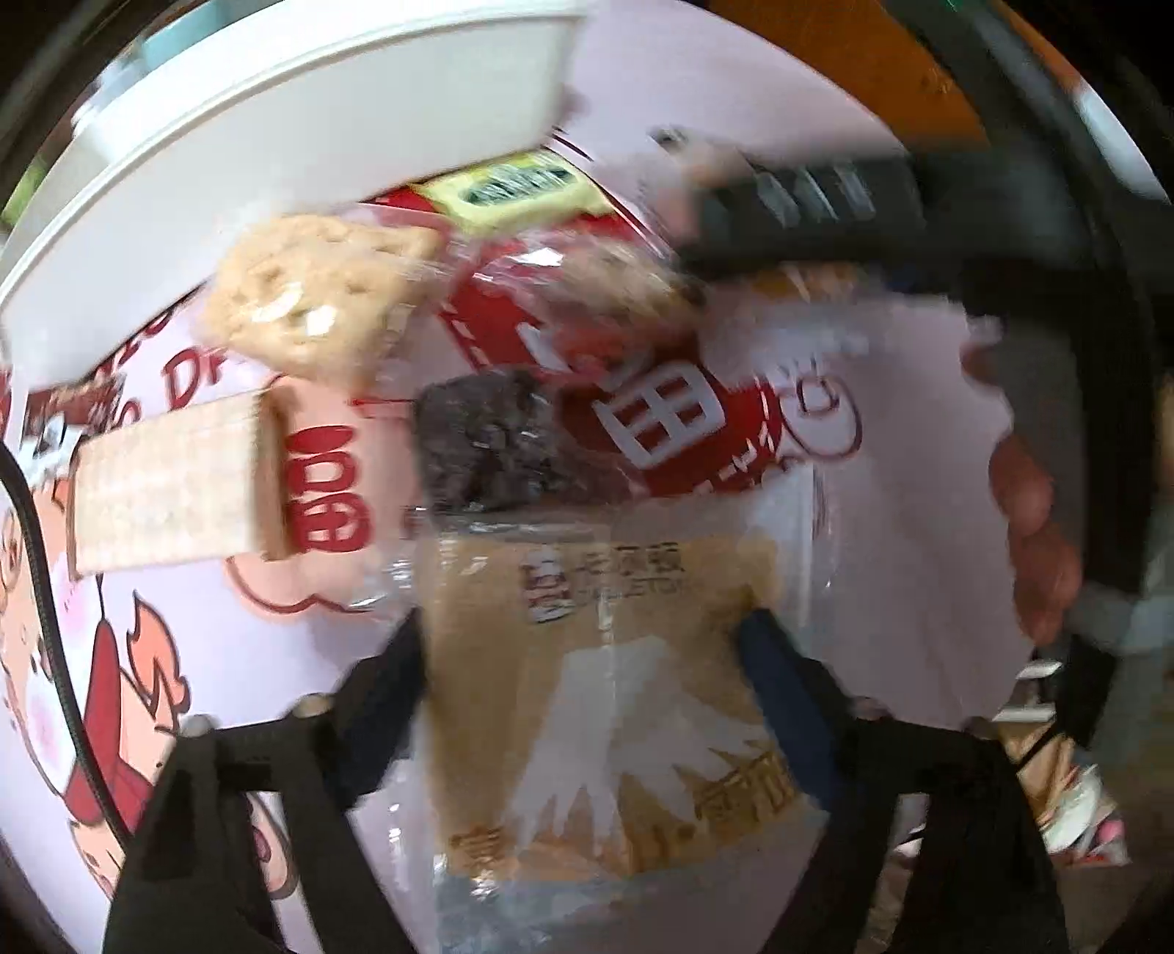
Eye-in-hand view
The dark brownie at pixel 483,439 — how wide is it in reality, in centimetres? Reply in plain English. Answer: The span of the dark brownie at pixel 483,439 from edge to edge is 3.8 cm.
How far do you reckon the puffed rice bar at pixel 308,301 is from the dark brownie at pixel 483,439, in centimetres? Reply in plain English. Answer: The straight-line distance between the puffed rice bar at pixel 308,301 and the dark brownie at pixel 483,439 is 7.3 cm.
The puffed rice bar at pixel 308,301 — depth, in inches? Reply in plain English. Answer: The puffed rice bar at pixel 308,301 has a depth from the camera of 4.3 in.
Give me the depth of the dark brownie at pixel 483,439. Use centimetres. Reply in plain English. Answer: From the lens, the dark brownie at pixel 483,439 is about 11.6 cm away.
